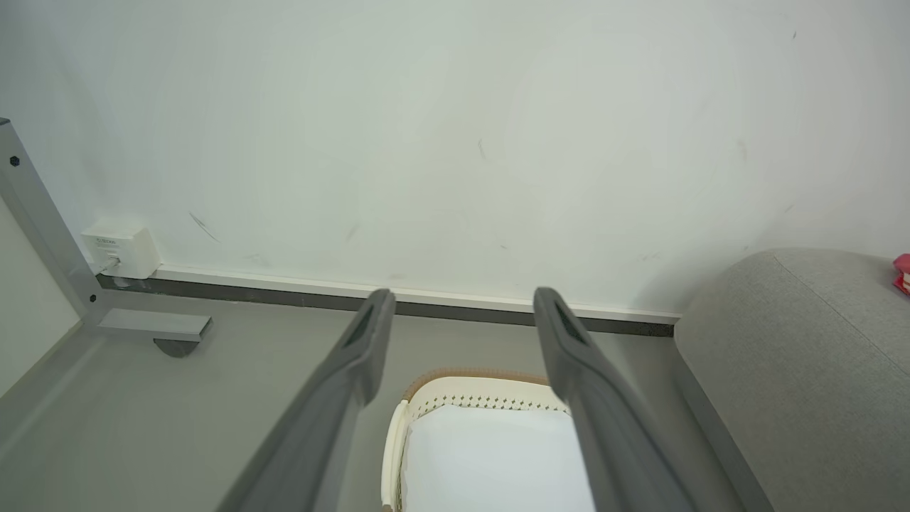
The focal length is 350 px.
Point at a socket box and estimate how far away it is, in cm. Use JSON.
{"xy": [121, 250], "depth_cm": 59.5}
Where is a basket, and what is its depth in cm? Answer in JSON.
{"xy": [484, 380], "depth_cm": 49.5}
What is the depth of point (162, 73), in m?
0.48
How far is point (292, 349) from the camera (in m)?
0.66
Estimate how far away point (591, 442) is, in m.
0.07
